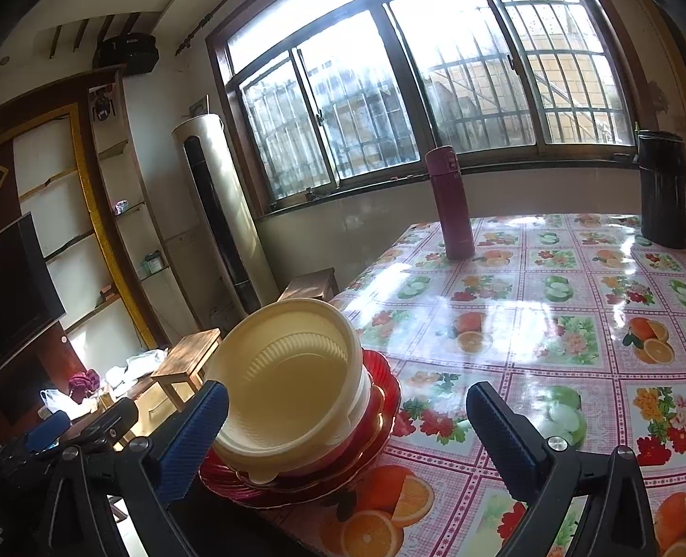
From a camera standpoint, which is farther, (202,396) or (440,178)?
(440,178)

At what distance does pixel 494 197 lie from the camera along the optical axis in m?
1.221

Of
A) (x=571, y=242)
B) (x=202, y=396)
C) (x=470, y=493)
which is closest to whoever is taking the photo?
(x=202, y=396)

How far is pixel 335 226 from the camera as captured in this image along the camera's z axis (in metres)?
1.823

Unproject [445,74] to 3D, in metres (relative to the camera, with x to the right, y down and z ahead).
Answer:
(0.560, -1.156, 1.232)

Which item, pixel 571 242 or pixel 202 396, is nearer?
pixel 202 396

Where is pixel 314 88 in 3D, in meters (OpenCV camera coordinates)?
(-0.191, -1.259, 1.585)

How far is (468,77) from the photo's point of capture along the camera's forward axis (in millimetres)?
1191

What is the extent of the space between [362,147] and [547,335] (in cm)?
164.0

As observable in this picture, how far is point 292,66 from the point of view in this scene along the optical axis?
154.5cm

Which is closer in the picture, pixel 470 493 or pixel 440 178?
pixel 470 493

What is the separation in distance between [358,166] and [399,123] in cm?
38.8

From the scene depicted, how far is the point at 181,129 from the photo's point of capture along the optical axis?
1.530m

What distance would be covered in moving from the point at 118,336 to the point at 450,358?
2.024 m

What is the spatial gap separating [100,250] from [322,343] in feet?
6.413

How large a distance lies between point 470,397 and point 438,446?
14.1cm

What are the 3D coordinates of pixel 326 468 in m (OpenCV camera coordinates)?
(-0.012, 0.138, 0.177)

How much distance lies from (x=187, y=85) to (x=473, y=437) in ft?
9.166

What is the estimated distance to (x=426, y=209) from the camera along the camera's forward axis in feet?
4.801

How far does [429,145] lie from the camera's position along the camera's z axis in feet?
4.639

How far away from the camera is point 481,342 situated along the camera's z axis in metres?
0.306

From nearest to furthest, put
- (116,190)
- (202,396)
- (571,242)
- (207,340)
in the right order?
(202,396) < (571,242) < (207,340) < (116,190)

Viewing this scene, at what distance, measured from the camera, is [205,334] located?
1307 mm
